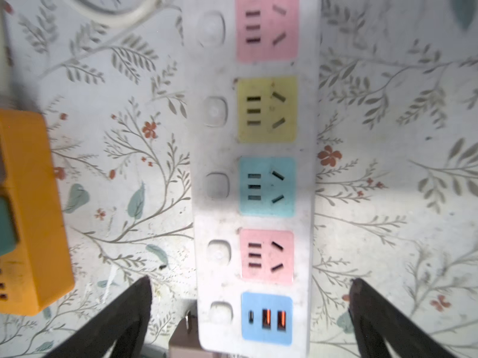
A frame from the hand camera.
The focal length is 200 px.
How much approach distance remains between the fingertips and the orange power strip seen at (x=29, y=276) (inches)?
About 1.9 in.

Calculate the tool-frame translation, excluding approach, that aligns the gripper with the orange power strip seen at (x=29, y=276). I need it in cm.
Move the gripper 17.7 cm left and 5.4 cm down.

